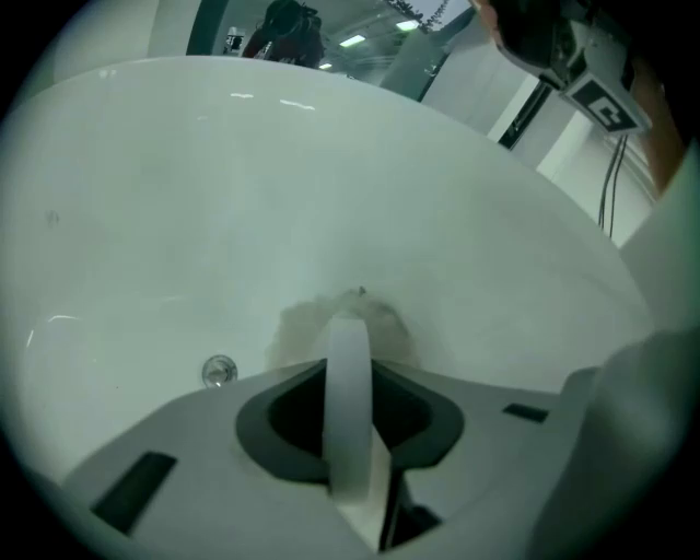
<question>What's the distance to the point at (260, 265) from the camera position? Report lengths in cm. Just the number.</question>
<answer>27.1</answer>
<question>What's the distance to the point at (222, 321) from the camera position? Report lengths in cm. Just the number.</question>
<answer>27.9</answer>
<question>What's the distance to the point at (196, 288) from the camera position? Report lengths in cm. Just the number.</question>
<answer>26.6</answer>
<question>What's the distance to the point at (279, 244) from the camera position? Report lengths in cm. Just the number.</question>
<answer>26.8</answer>
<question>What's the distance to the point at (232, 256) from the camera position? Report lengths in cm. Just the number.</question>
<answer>26.5</answer>
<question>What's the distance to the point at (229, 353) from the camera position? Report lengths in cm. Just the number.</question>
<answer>28.9</answer>
